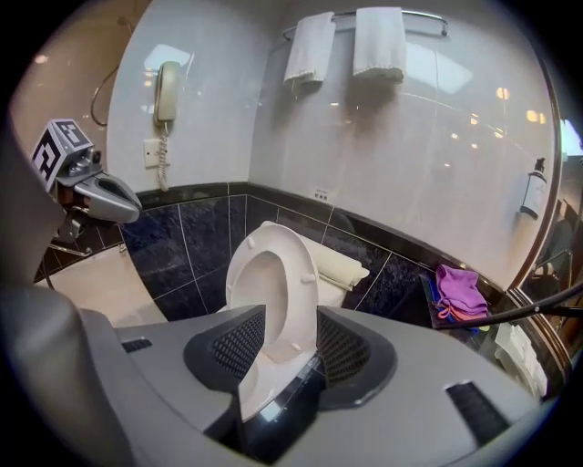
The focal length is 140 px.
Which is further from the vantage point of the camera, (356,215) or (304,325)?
(356,215)

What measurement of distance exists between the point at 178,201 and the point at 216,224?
21.6 centimetres

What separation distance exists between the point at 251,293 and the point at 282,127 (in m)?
0.645

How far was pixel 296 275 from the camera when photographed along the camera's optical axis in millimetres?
322

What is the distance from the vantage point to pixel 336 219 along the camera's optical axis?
0.453 m

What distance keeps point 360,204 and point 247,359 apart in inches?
17.52

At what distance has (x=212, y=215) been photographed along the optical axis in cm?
58.0

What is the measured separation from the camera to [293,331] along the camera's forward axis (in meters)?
0.345

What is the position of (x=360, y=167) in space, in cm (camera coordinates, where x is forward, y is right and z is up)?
(36.1, 20.3, 21.2)

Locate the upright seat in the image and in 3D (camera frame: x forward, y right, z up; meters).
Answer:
(272,283), at (0.410, -0.060, -0.139)

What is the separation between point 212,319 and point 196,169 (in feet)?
1.906

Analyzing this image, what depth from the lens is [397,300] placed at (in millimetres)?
395

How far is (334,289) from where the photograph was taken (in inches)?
15.98

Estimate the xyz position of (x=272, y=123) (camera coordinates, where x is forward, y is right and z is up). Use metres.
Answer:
(0.474, -0.082, 0.478)

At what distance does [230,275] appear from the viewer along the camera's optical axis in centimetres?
46.8

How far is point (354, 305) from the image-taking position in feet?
1.663

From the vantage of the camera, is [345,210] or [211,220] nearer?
[345,210]

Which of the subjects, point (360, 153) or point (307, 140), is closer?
point (360, 153)
